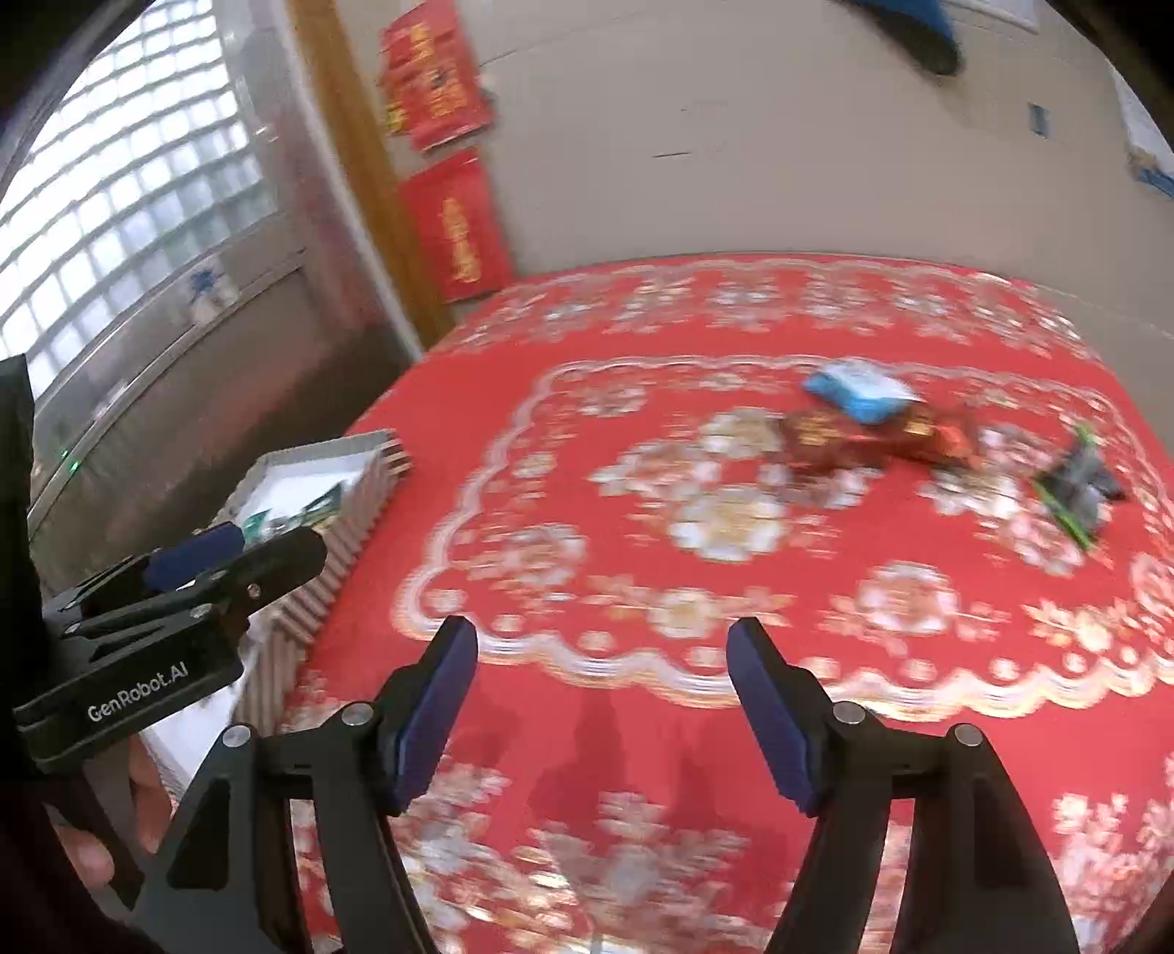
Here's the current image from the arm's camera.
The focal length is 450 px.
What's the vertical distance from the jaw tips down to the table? Roughly 74 mm.
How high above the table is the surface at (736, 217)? Roughly 52 mm.
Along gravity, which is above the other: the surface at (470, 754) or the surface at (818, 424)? The surface at (818, 424).
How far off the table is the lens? Roughly 189 mm.
